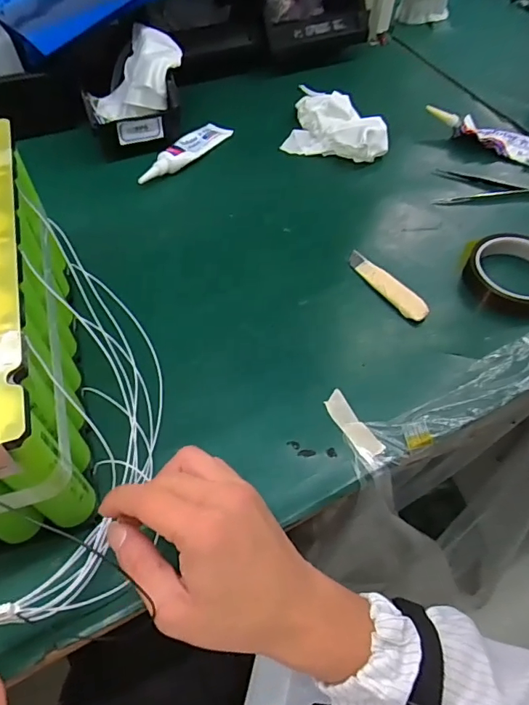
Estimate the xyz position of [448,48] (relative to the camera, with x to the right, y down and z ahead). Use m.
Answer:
(0.266, -0.439, 0.695)

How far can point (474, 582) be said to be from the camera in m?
0.782

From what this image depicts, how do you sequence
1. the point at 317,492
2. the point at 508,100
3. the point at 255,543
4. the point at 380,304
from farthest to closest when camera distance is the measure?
the point at 508,100, the point at 380,304, the point at 317,492, the point at 255,543

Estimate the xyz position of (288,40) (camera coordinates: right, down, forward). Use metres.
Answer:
(0.032, -0.405, 0.624)

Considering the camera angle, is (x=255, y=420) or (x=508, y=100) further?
(x=508, y=100)

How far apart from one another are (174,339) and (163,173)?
0.719 feet

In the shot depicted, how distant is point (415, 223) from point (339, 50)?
0.345 metres

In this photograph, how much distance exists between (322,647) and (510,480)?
1.376 ft

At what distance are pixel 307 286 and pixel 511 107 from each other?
16.76 inches

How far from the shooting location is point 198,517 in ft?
0.796

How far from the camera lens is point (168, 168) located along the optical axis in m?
0.540

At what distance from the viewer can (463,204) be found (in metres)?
0.511

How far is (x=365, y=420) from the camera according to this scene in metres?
0.385

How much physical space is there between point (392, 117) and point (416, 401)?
0.408m

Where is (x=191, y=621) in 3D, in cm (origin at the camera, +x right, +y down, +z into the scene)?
(-3.7, 13.7, 24.4)

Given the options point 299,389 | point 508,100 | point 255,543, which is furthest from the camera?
point 508,100

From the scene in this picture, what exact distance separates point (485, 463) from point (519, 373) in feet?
1.256

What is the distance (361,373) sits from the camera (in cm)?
41.0

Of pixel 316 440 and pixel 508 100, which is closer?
pixel 316 440

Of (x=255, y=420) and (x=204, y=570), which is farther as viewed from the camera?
(x=255, y=420)

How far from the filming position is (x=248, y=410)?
1.276ft

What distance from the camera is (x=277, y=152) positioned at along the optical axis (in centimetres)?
57.8

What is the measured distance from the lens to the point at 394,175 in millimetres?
554
